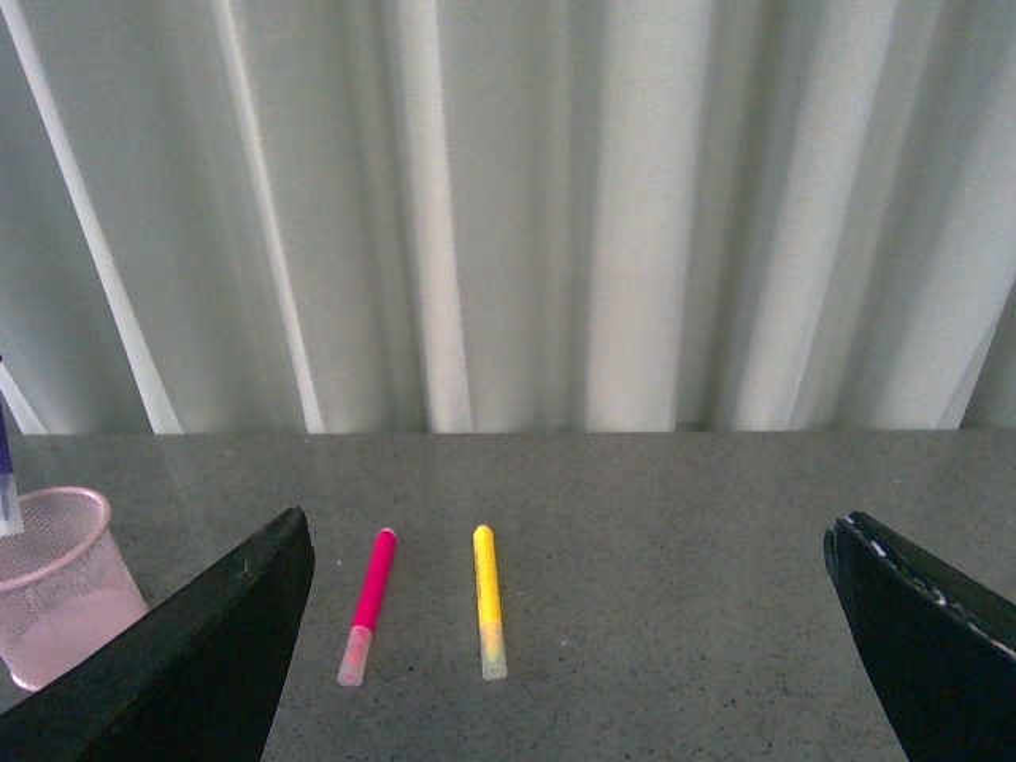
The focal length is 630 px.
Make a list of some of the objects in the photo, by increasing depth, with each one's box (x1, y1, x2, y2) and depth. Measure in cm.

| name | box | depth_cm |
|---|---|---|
| pink mesh basket | [0, 487, 148, 691] | 36.1 |
| pink marker | [337, 527, 398, 686] | 42.6 |
| yellow marker | [473, 525, 506, 681] | 43.3 |

